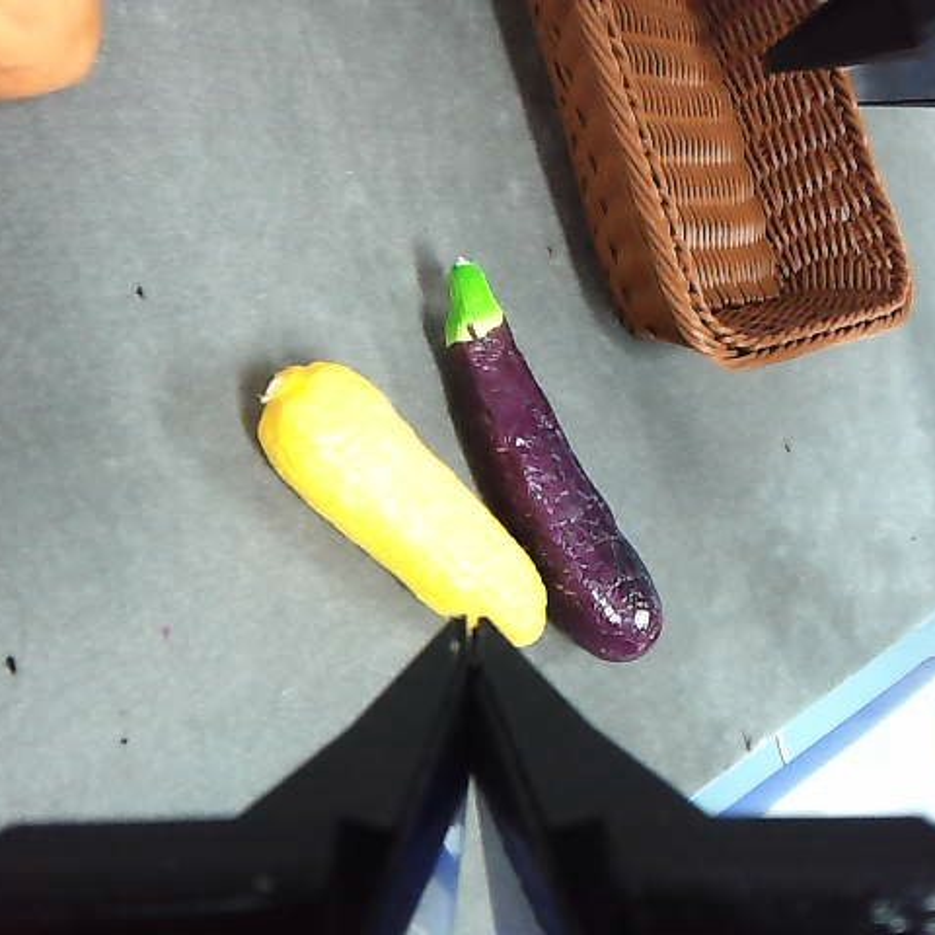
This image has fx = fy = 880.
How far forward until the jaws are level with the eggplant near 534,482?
202 millimetres
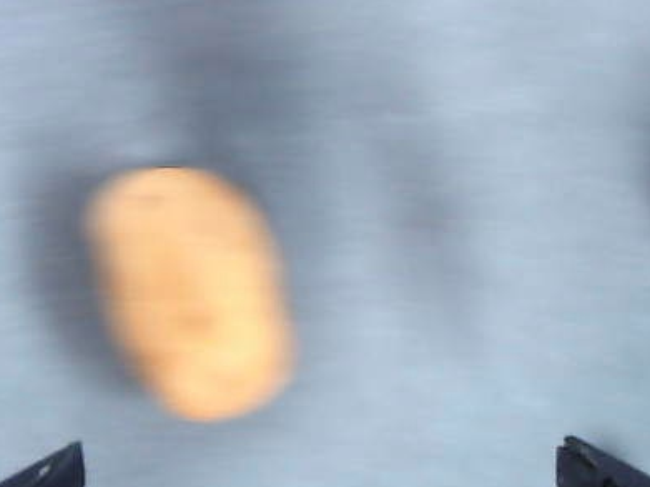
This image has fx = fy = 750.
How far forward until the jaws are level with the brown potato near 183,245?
135 millimetres
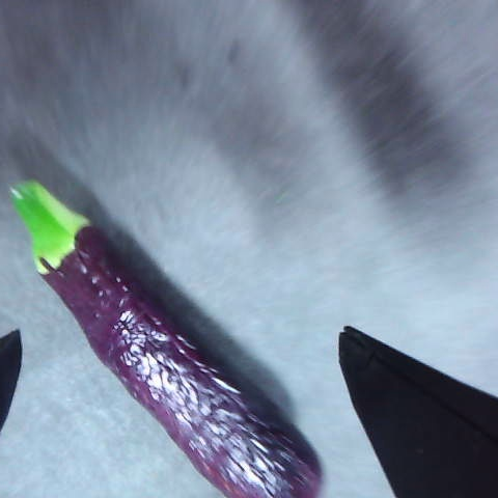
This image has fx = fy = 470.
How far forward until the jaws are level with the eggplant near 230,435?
37 millimetres
